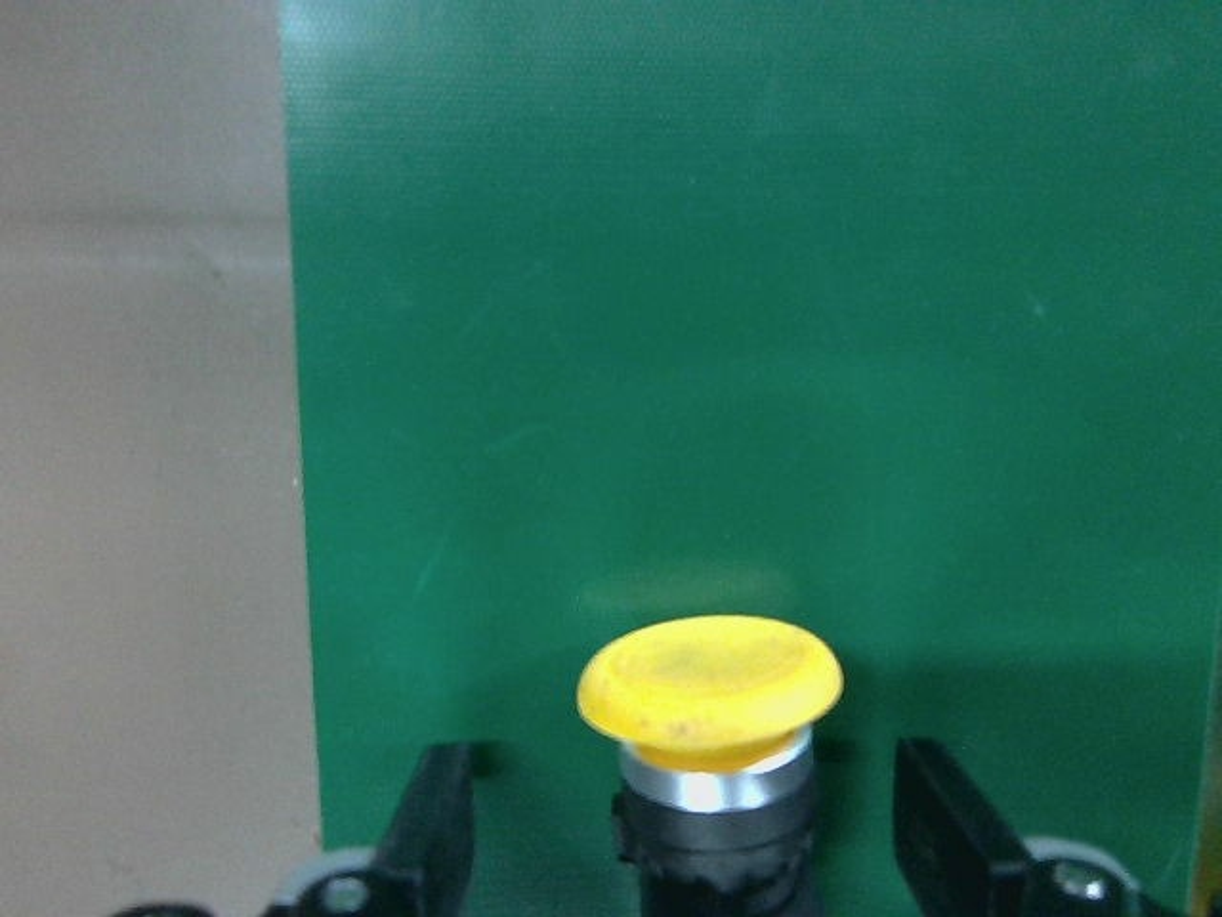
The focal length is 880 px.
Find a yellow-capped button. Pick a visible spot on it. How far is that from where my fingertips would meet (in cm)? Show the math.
Where the fingertips would meet: pixel (682, 784), depth: about 16.0 cm
Yellow-capped button: pixel (711, 692), depth: about 12.5 cm
Forward = object depth - fingertip depth = 12.5 - 16.0 = -3.5 cm
Right of the fingertips: about 0.2 cm
Down from the fingertips: about -2.6 cm
Straight-line distance = sqrt(forward^2 + right^2 + down^2) = sqrt((-3.5)^2 + 0.2^2 + (-2.6)^2) = 4.4 cm
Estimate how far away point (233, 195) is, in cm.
20.3
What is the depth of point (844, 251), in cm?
13.3
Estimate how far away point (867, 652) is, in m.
0.14
